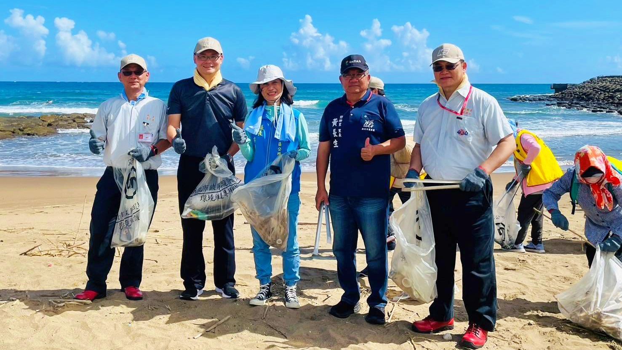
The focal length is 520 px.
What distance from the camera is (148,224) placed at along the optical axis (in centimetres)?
382

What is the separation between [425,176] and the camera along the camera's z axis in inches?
137

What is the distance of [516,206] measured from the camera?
26.3 ft

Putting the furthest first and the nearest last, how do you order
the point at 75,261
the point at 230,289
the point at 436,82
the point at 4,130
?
the point at 4,130
the point at 75,261
the point at 230,289
the point at 436,82

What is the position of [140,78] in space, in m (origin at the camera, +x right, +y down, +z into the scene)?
(-1.27, -0.72, 3.85)

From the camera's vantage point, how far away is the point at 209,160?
373 centimetres

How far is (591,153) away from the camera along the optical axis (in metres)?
3.39

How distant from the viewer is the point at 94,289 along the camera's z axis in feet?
13.0

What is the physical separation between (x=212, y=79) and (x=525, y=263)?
365cm

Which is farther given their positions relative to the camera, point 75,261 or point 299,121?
point 75,261

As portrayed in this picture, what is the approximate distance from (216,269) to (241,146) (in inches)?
41.7

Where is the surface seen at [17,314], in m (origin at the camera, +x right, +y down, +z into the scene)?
(-2.10, 1.00, 3.70)

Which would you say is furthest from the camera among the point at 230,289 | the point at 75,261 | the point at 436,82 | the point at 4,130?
the point at 4,130

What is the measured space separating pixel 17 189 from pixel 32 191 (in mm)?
385

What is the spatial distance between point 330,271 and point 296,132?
1.76 m

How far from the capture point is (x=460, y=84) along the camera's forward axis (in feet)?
10.5

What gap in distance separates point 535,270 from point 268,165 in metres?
3.02

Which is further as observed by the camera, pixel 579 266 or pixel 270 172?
pixel 579 266

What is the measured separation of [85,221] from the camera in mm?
6898

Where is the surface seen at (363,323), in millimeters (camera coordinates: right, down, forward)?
(370, 1051, 3656)

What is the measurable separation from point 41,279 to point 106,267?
3.10 ft

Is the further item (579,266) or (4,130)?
(4,130)

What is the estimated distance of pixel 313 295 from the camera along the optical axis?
4.28 meters
